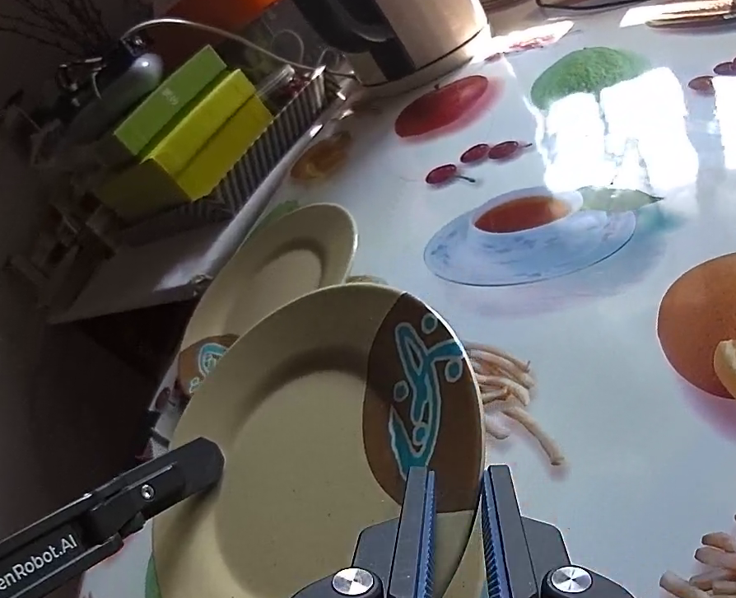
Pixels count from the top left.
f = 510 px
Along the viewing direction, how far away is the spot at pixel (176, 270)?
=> 501 mm
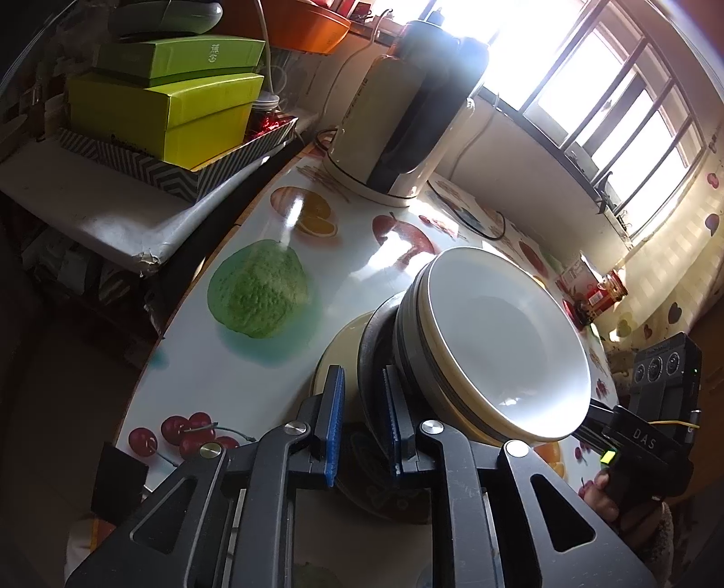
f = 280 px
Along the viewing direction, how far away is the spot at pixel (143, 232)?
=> 175 mm
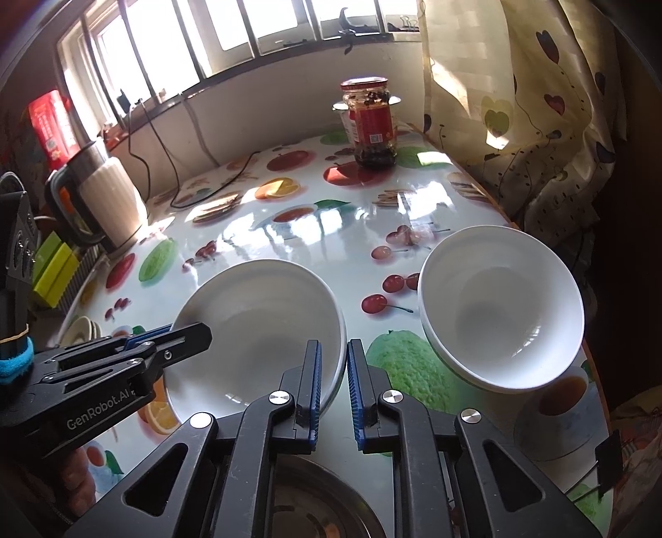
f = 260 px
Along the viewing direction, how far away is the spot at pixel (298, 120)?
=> 489 mm
